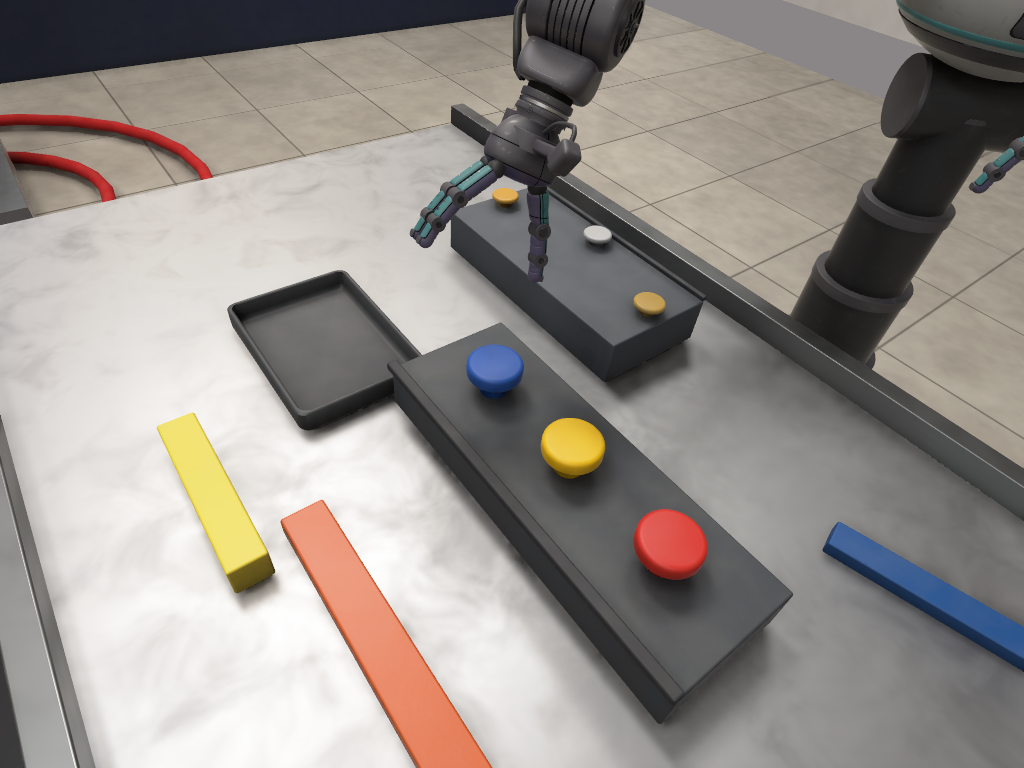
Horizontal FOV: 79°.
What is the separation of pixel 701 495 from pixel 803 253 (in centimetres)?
208.4

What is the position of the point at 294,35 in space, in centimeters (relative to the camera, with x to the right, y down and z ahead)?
(-118.2, -189.4, 340.2)

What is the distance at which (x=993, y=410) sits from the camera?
180.0cm

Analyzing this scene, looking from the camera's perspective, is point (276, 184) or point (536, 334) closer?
point (536, 334)

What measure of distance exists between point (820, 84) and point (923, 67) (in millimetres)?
3543

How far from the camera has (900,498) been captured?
1.826ft

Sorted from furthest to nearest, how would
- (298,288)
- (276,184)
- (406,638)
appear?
(276,184), (298,288), (406,638)

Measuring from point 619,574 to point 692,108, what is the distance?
10.900 ft

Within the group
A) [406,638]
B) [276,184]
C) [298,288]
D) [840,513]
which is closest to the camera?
[406,638]

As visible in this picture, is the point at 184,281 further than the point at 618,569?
Yes

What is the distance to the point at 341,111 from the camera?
2.87 meters

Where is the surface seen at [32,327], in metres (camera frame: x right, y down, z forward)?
(-0.476, -0.056, 0.621)

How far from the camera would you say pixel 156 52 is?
10.071ft

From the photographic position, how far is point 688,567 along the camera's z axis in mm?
400

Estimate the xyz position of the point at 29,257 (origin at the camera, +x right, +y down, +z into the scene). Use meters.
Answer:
(-0.538, -0.141, 0.698)

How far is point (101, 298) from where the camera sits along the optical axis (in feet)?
2.16

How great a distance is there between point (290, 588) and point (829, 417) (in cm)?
51.7

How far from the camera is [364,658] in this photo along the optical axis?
406mm

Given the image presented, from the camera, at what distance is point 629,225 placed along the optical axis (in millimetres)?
794

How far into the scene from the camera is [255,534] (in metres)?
0.45

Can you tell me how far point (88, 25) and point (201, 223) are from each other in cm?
296.2

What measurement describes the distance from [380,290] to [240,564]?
0.36 m

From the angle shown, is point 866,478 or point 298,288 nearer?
point 866,478
